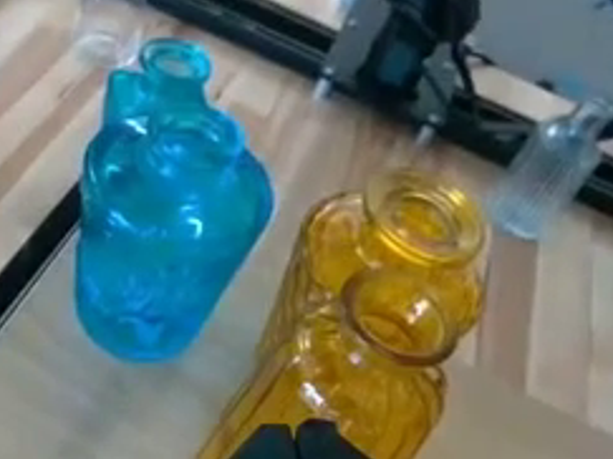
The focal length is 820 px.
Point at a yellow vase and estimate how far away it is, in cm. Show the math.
Pixel: (351, 374)
Edges: (273, 350), (411, 457)
Size in pixels = √((411 − 273)² + (457 − 350)²) = 175 px
Real size ≈ 5.2 cm
Depth = focal length × real size / size in pixels = 820 × 5.2 / 175 = 24.4 cm
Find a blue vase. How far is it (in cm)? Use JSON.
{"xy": [177, 200], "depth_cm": 27.8}
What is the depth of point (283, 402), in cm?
24.5
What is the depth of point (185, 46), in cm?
52.9
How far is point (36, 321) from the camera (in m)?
0.330
